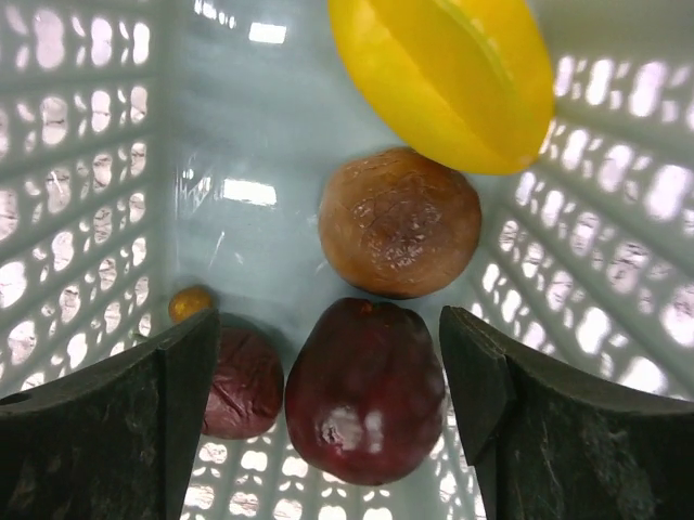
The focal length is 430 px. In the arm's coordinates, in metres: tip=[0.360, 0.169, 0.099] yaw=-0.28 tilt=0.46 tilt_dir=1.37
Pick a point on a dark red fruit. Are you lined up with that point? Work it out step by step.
Dark red fruit: pixel (364, 384)
Going straight down, the gripper lands at: (336, 258)
Gap right in the picture ≈ 0.013 m
Gap up in the picture ≈ -0.040 m
Picture right, in the arm's axes = (cos(yaw), sin(yaw)) = (cos(-0.28), sin(-0.28)) = (0.961, -0.276)
Picture up, in the arm's axes = (-sin(yaw), cos(yaw)) = (0.276, 0.961)
Move = gap right * picture right + gap up * picture up = 0.013 * (0.961, -0.276) + (-0.040) * (0.276, 0.961) = (0.001, -0.042) m
Target = tip + move = (0.360, 0.169) + (0.001, -0.042) = (0.361, 0.127) m
Length of the move = sqrt(0.001^2 + (-0.042)^2) = 0.042 m
Lined up (within 0.02 m)? 0.042 >= 0.02, so no
